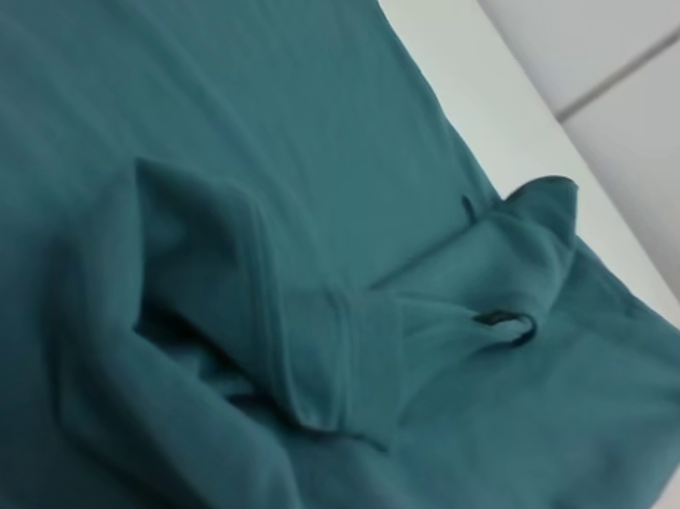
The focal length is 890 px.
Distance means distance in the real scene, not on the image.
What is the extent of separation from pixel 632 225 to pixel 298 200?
0.57 metres

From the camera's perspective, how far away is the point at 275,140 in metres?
0.44

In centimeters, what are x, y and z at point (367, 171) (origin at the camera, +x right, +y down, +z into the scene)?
(1.5, -4.6, 49.7)

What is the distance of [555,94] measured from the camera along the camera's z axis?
3.021ft

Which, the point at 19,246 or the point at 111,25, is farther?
the point at 111,25

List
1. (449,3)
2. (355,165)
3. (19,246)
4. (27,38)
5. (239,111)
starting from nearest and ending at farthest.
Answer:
(19,246), (27,38), (239,111), (355,165), (449,3)

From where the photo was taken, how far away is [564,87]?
3.005 ft

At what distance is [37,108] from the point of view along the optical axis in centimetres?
31.3

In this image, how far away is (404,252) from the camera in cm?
47.7

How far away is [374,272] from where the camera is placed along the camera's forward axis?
17.39 inches

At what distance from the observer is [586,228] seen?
0.77 m

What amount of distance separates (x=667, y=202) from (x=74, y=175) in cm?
70.8

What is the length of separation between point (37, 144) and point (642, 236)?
717 millimetres

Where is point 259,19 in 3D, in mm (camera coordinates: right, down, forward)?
(-45, -131, 496)

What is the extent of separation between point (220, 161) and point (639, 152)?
24.10 inches

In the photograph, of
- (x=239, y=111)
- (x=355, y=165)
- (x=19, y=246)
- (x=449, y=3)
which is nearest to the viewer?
(x=19, y=246)

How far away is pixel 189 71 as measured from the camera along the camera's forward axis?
1.330 feet

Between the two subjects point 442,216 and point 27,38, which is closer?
point 27,38

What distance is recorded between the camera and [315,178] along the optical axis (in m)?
0.45

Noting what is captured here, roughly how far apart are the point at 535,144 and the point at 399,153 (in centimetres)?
29.6

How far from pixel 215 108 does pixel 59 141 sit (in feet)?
0.35

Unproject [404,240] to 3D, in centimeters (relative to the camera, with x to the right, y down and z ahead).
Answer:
(3.5, -0.8, 48.5)

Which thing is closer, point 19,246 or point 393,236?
point 19,246
